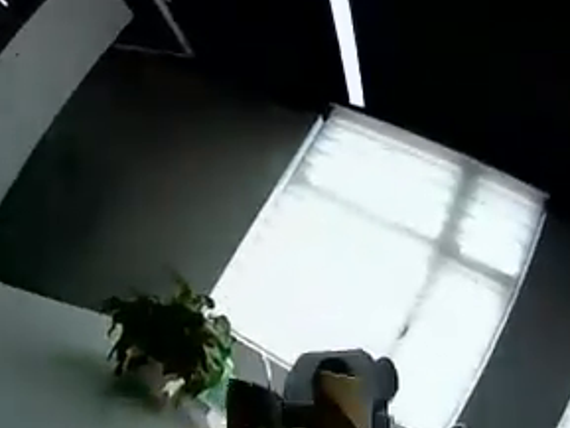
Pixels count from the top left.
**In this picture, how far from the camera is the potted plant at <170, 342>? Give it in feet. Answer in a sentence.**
The distance from the camera to the potted plant at <170, 342> comes out to 3.5 ft.

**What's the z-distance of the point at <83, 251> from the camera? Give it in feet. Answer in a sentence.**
In camera coordinates, the point at <83, 251> has a depth of 9.8 ft.

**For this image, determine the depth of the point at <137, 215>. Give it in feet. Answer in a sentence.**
The camera is separated from the point at <137, 215> by 9.9 ft.

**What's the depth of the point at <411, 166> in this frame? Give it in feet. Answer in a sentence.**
The image puts the point at <411, 166> at a depth of 9.1 ft.

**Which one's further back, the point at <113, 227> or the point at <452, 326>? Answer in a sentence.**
Of the point at <113, 227> and the point at <452, 326>, the one farther from the camera is the point at <113, 227>.

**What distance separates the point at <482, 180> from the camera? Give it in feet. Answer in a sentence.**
The range from the camera to the point at <482, 180> is 8.6 ft.

